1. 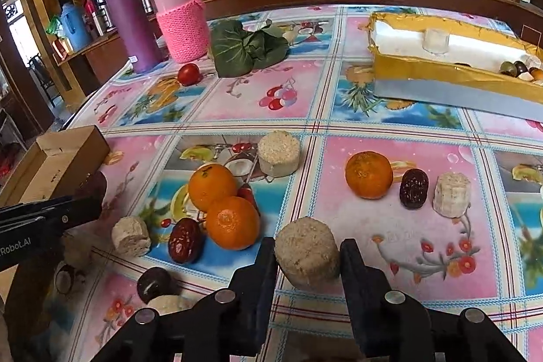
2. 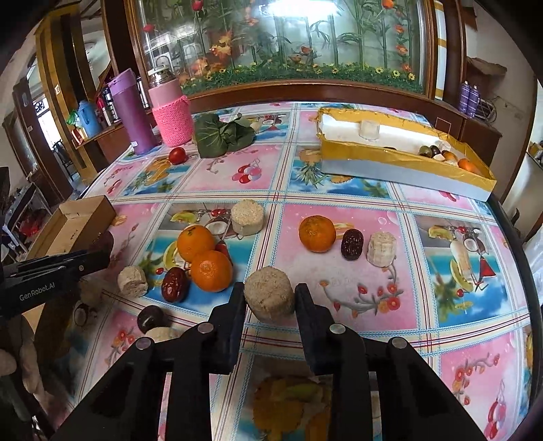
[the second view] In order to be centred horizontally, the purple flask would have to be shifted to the right.
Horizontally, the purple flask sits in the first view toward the left.
